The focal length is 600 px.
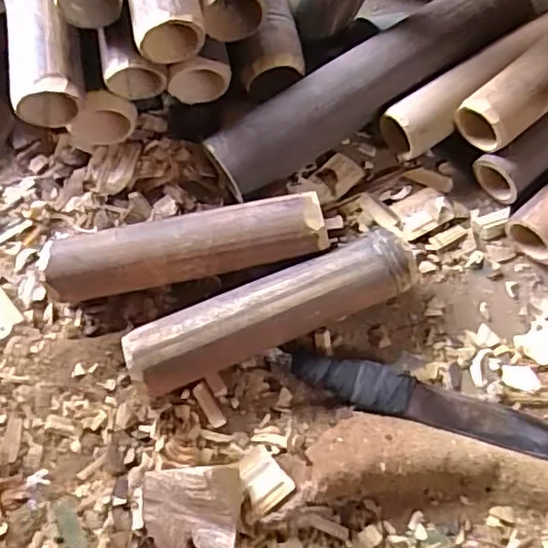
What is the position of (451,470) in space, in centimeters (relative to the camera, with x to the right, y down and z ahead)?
(14.1, 15.3, 48.2)

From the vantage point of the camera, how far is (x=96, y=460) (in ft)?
1.699

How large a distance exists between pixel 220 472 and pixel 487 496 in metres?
0.216

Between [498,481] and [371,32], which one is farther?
[371,32]

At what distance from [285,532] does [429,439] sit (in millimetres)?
135

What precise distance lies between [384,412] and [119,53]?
1.250ft

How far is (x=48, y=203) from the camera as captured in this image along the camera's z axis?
23.40 inches

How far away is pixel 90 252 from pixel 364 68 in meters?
0.300

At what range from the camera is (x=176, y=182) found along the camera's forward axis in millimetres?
593

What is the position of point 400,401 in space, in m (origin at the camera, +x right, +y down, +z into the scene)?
(0.107, 0.106, 0.513)

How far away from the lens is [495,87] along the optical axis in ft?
1.730

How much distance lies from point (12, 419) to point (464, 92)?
493 millimetres

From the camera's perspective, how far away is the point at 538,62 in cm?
51.7

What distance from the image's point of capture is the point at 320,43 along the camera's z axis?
61.6 cm

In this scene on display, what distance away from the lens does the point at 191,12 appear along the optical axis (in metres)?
0.471

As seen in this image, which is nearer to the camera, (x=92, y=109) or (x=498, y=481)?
(x=498, y=481)

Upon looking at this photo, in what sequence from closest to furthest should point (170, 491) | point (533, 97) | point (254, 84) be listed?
point (170, 491) < point (533, 97) < point (254, 84)

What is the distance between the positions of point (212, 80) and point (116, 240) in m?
0.180

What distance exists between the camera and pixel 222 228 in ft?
1.697

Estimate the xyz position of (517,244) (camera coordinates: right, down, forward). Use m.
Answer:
(0.234, -0.029, 0.563)

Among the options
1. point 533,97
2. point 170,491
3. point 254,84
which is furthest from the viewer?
point 254,84

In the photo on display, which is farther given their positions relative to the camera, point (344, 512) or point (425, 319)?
point (425, 319)

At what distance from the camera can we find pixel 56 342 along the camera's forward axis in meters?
0.545
